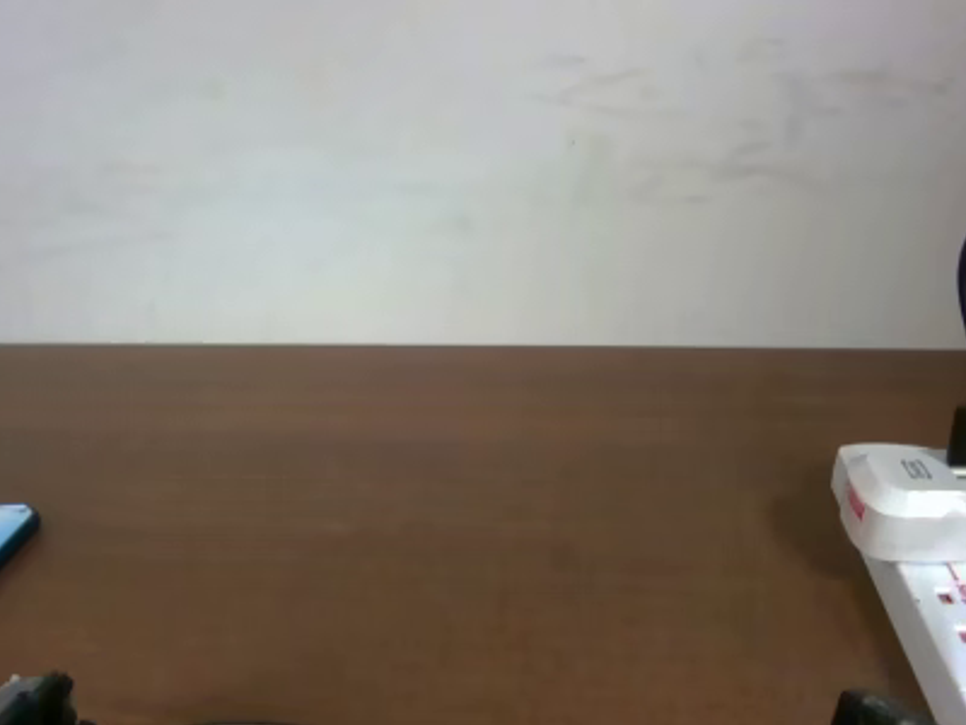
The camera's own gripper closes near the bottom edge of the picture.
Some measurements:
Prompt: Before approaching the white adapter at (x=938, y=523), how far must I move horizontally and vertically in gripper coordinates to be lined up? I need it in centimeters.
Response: right by 19.9 cm; down by 9.8 cm

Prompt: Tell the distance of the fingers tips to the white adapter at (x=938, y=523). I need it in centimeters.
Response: 30.5 cm

